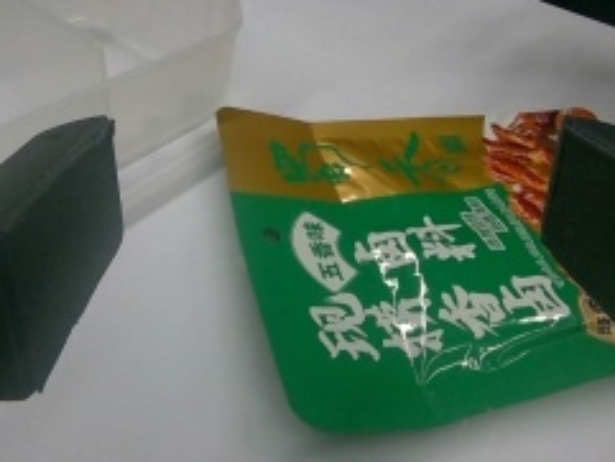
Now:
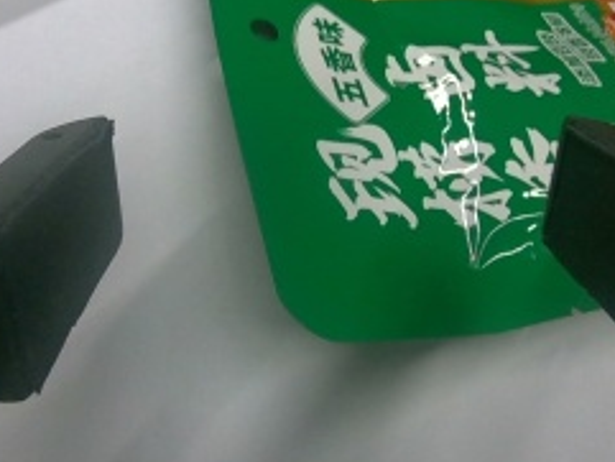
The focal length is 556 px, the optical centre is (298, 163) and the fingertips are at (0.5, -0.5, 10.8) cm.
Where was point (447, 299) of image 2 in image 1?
[402, 406]
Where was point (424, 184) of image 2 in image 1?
[384, 330]
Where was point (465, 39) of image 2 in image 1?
[409, 224]
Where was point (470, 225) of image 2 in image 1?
[415, 356]
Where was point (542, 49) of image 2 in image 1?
[464, 226]
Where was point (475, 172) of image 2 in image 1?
[418, 319]
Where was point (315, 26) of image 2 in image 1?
[304, 228]
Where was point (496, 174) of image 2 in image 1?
[432, 319]
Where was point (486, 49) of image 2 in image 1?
[424, 230]
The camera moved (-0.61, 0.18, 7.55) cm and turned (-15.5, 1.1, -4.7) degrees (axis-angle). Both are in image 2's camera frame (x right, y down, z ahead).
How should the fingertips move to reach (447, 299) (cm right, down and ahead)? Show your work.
In image 1: (402, 406)
Lens distortion: small
Without the rotation = (402, 406) rotated by (15.5, -1.1, 4.7) degrees = (371, 248)
Disparity in x = 371 - 447 = -76 px
Pixels from centre = 371 - 298 = 73 px
Depth = (focal length * move right - pixels from centre * move ahead) / disparity = (556 * (-0.61) - 73 * 7.55) / (-76) = (-339.16 - 551.15) / (-76) = -890.31 / (-76) = 11.7 cm
Right of the camera = (x - centre x) * depth / focal length = (447 - 298) * 11.7 / 556 = 3.1 cm
Down from the camera = (y - centre y) * depth / focal length = (299 - 163) * 11.7 / 556 = 2.9 cm
From the fingertips = (right, down, depth) - fingertips = (3.1, 2.9, 11.7) - (0.5, -0.5, 10.8) = (2.6, 3.4, 0.9) cm
Would closing now pinch that exact spot? no
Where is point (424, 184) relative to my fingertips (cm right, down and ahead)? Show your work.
In image 1: (384, 330)
Lens distortion: small
Without the rotation = (384, 330) rotated by (15.5, -1.1, 4.7) degrees = (362, 180)
Disparity in x = 362 - 424 = -62 px
Pixels from centre = 362 - 298 = 64 px
Depth = (focal length * move right - pixels from centre * move ahead) / disparity = (556 * (-0.61) - 64 * 7.55) / (-62) = (-339.16 - 483.2) / (-62) = -822.36 / (-62) = 13.3 cm
Right of the camera = (x - centre x) * depth / focal length = (424 - 298) * 13.3 / 556 = 3.0 cm
Down from the camera = (y - centre y) * depth / focal length = (184 - 163) * 13.3 / 556 = 0.5 cm
From the fingertips = (right, down, depth) - fingertips = (3.0, 0.5, 13.3) - (0.5, -0.5, 10.8) = (2.5, 1.0, 2.5) cm
Would closing now pinch that exact spot? no
